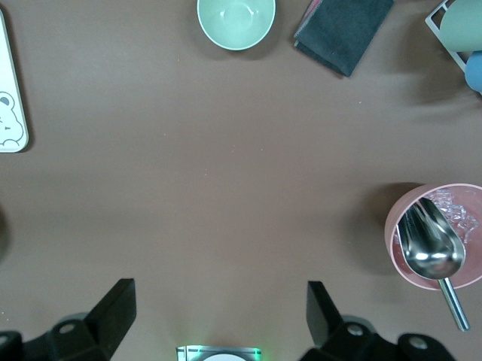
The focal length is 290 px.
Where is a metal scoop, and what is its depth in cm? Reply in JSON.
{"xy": [429, 244], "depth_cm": 51.1}
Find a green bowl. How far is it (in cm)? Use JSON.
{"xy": [236, 21], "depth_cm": 48.5}
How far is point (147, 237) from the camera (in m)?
0.602
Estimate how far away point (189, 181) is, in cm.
56.9
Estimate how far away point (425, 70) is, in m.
0.505
